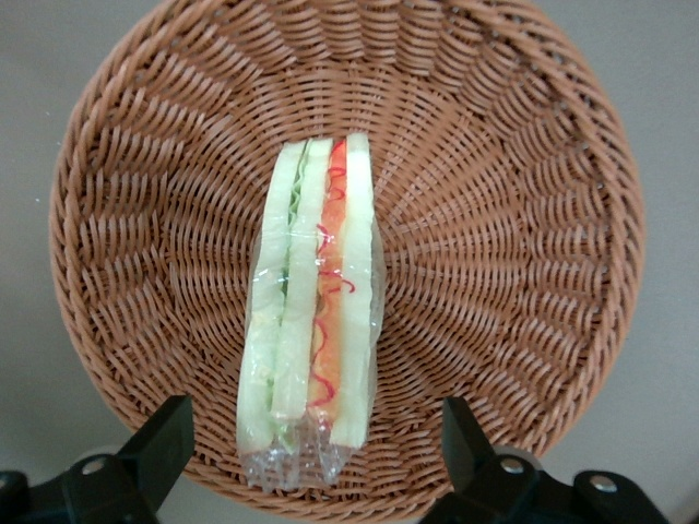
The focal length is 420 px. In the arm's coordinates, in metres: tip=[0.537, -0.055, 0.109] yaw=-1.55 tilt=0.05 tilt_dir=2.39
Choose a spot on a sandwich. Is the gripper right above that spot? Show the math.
Sandwich: at (317, 317)
Going straight down, the gripper lands at: (321, 403)
Error right in the image ≈ -0.002 m
Error up in the image ≈ 0.032 m
Image right, in the arm's axes = (cos(yaw), sin(yaw)) = (cos(-1.55), sin(-1.55)) = (0.021, -1.000)
Image up, in the arm's axes = (-sin(yaw), cos(yaw)) = (1.000, 0.021)
Move = error right × image right + error up × image up = -0.002 × (0.021, -1.000) + 0.032 × (1.000, 0.021) = (0.032, 0.003) m
New position = tip + move = (0.537, -0.055) + (0.032, 0.003) = (0.569, -0.052) m
Length of the move = √(0.032² + 0.003²) = 0.032 m
Lined up (within 0.02 m)? 0.032 ≥ 0.02, so no
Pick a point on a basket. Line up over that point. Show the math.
Basket: at (524, 218)
Going straight down, the gripper lands at: (321, 403)
Error right in the image ≈ 0.108 m
Error up in the image ≈ 0.062 m
Image right, in the arm's axes = (cos(yaw), sin(yaw)) = (cos(-1.55), sin(-1.55)) = (0.021, -1.000)
Image up, in the arm's axes = (-sin(yaw), cos(yaw)) = (1.000, 0.021)
Move = error right × image right + error up × image up = 0.108 × (0.021, -1.000) + 0.062 × (1.000, 0.021) = (0.064, -0.107) m
New position = tip + move = (0.537, -0.055) + (0.064, -0.107) = (0.601, -0.162) m
Length of the move = √(0.064² + (-0.107)²) = 0.125 m
Lined up before the move (within 0.02 m)? 0.125 ≥ 0.02, so no
